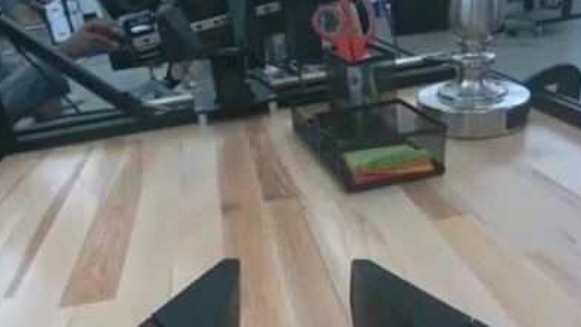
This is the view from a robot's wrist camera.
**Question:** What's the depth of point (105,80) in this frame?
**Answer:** 69.1cm

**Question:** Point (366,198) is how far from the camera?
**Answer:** 46.4cm

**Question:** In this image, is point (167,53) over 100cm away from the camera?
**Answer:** no

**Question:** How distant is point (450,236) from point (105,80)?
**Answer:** 53.2cm

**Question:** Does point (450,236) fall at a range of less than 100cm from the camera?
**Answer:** yes

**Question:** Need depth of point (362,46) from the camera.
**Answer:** 56.5cm

